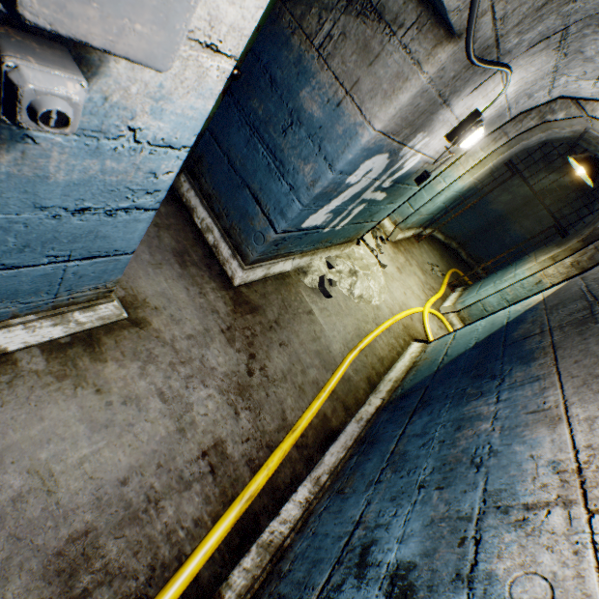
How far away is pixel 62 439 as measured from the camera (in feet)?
4.90

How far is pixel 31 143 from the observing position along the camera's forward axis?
2.64ft

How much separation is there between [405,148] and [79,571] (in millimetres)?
2987

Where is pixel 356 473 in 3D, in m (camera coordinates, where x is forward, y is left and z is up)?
(2.01, -0.37, -1.13)

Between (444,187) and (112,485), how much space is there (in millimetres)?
5725

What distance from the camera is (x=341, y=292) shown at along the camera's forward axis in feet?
12.4

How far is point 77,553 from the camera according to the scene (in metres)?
1.34

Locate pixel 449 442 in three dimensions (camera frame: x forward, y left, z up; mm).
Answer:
(1718, -839, -792)

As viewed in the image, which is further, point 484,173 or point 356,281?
point 484,173

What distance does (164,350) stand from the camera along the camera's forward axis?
6.62 feet

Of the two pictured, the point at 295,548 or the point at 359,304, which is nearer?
the point at 295,548

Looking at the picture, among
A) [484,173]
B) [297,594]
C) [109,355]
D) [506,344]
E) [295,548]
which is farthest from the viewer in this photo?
[484,173]

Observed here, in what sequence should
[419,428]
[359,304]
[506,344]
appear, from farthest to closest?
[359,304] > [506,344] > [419,428]

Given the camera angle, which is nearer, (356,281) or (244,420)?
(244,420)

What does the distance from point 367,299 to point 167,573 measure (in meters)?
3.25

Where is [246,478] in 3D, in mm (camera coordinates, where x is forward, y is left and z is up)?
(1948, 326, -1118)

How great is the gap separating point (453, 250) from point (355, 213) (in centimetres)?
695

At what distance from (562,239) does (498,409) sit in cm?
528

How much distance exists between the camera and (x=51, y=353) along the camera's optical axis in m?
1.63

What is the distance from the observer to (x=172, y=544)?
5.12 ft

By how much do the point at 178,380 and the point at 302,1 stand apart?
2.42 m

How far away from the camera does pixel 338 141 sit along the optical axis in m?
1.91

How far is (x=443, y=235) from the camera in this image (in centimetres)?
835
